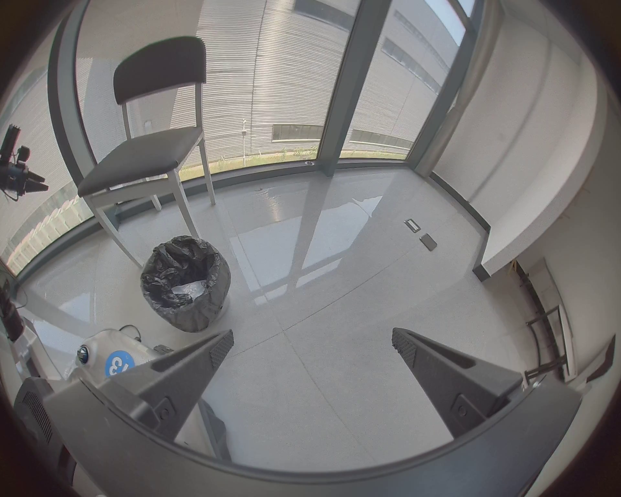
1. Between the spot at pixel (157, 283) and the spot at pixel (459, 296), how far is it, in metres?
Straight line: 1.424 meters.
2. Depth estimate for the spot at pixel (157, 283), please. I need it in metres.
0.346 meters from the camera.
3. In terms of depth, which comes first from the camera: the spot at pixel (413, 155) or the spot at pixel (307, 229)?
The spot at pixel (307, 229) is in front.
